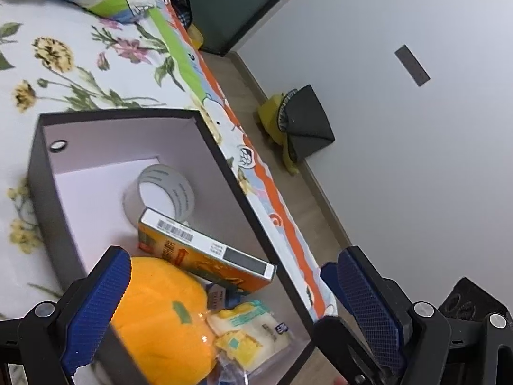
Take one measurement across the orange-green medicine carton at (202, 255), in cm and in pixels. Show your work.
Real size ≈ 14.6 cm
Edges: (137, 225), (267, 285)
Apparent size = √((267 - 137)² + (285 - 225)²) = 143 px
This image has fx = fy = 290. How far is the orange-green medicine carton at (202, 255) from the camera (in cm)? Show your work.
Distance from the camera = focal length · real size / apparent size = 290 · 14.6 / 143 = 29.6 cm
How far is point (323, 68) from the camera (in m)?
1.76
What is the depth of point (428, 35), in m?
1.31
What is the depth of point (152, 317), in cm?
21.8
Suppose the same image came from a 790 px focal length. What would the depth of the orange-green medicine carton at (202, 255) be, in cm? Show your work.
Distance from the camera = focal length · real size / apparent size = 790 · 14.6 / 143 = 80.7 cm
